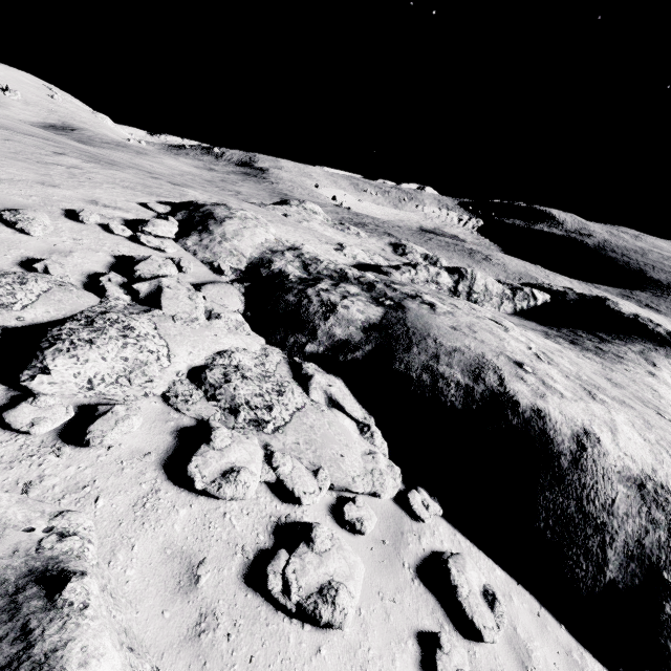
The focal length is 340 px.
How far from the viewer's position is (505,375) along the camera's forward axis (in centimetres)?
677

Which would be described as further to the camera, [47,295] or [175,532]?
[47,295]

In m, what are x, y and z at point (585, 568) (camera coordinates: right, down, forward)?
(3.99, 3.72, 5.35)

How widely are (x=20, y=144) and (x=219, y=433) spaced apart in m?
14.0

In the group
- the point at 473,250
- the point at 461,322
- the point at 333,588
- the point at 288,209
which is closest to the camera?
the point at 333,588

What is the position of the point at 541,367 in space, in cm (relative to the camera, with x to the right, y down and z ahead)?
(479, 74, 780)

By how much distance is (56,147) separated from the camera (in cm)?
1420

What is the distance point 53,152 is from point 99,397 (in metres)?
13.3

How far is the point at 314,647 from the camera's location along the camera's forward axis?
10.4ft

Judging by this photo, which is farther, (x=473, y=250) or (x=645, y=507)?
(x=473, y=250)

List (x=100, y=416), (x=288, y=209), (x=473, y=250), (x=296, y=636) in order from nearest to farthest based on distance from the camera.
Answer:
(x=296, y=636), (x=100, y=416), (x=288, y=209), (x=473, y=250)

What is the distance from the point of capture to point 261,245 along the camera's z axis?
10.4 m

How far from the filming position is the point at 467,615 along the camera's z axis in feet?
13.7

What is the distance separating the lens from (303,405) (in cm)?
546

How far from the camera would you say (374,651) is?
3420 millimetres

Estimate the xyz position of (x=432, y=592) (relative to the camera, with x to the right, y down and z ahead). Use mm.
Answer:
(1260, 3344, 4359)

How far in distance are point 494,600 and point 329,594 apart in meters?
2.60

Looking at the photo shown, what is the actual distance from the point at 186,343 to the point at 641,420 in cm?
947

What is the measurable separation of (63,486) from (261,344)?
3.95 metres

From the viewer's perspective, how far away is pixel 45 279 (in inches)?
201

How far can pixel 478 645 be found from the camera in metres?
4.09

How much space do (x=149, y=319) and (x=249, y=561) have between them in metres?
3.74

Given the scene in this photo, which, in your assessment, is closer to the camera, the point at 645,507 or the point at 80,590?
the point at 80,590
